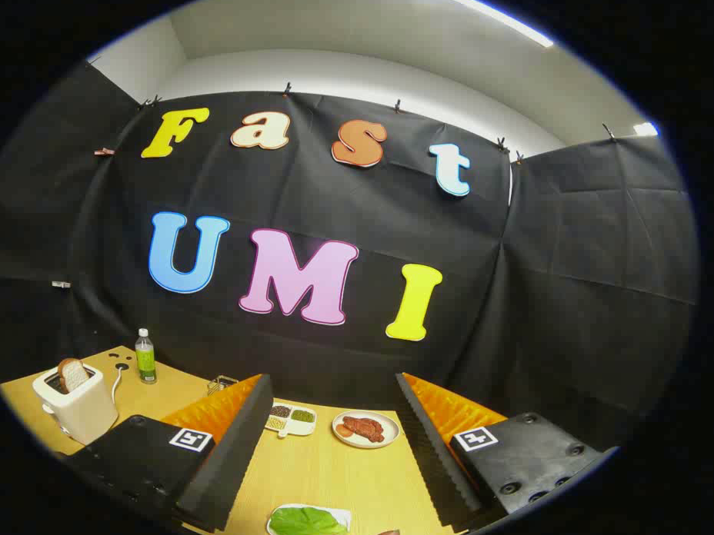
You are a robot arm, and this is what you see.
In camera coordinates, the spot at 162,298 has a depth of 699 mm.
The camera's distance to the spot at 238,165 comes out to 761 mm.
The camera depth at the white divided dish at 293,427 is 522 mm.
The estimated depth of the round plate at 364,430 from the camera is 544 mm.
